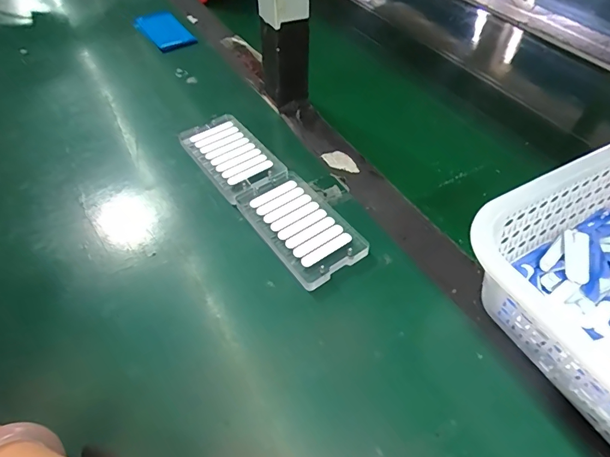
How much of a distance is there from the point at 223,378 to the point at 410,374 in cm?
13.7

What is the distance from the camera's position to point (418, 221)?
15.24 inches

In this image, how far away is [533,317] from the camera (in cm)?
26.4

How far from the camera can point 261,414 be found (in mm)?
278

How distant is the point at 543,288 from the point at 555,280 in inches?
0.57

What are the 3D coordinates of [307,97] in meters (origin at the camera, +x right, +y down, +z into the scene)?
(0.003, -0.160, 0.493)

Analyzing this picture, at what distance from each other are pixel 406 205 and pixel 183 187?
0.781 ft

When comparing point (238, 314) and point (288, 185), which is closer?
point (238, 314)

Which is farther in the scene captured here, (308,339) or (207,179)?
(207,179)

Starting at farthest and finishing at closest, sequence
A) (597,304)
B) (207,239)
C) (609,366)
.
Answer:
(207,239) > (597,304) > (609,366)

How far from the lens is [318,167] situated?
429 mm

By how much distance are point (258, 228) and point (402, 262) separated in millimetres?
134

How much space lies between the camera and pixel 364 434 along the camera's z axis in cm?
26.9

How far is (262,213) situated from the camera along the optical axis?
0.38 metres

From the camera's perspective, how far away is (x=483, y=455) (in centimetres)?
25.8

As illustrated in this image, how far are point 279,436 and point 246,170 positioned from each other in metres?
0.26

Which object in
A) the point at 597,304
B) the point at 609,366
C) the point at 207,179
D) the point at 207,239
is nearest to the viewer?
the point at 609,366

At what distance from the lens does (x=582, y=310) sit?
0.994ft

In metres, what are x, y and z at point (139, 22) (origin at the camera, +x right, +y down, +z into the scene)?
(-0.319, -0.397, 0.779)

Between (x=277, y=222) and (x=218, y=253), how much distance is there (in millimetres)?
62

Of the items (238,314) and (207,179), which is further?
(207,179)

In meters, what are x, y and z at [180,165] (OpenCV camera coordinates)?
(-0.139, -0.071, 0.453)

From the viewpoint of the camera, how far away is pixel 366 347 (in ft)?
1.01
